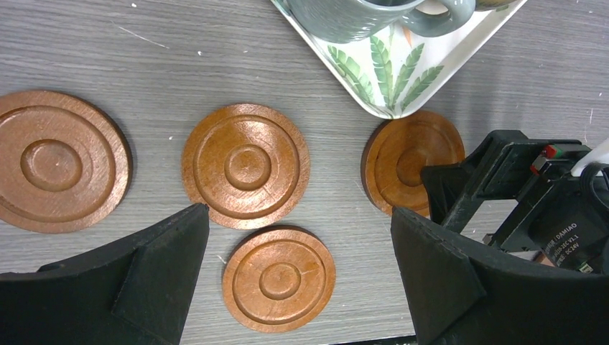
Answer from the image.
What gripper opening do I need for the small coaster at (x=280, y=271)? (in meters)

approximately 0.108 metres

